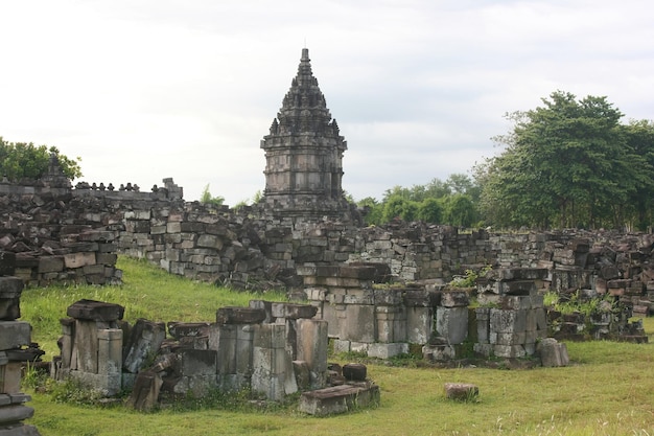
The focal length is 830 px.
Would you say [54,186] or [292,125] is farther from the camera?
[292,125]

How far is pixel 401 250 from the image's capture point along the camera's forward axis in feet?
89.6

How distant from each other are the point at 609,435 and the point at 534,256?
23.8 m

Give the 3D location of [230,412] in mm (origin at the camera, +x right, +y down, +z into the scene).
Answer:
(-1127, 2266, 9664)

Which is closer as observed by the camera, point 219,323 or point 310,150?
point 219,323

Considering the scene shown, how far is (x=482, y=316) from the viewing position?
1399cm

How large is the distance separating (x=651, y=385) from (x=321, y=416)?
4.74 m

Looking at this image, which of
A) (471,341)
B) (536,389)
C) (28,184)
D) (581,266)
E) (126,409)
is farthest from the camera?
(28,184)

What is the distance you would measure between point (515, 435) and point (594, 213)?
55.3m

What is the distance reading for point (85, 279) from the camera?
57.3 feet

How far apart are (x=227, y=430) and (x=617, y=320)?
10.8 metres

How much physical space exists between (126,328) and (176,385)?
1.01 m

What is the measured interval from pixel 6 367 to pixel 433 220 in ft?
211

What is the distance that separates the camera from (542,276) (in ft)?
50.5

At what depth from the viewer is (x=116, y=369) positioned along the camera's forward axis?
9828 mm

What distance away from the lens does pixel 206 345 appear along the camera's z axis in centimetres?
1052

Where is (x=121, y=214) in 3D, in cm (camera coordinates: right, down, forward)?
(-632, -10, 2550)

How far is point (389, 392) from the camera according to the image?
11.1 metres

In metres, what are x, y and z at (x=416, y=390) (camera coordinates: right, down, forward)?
(1.21, 2.33, 11.19)

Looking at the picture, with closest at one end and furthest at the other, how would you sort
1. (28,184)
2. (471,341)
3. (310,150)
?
(471,341)
(28,184)
(310,150)

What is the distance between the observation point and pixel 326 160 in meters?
46.8

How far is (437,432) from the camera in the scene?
8.70 m

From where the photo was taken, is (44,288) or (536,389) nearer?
(536,389)
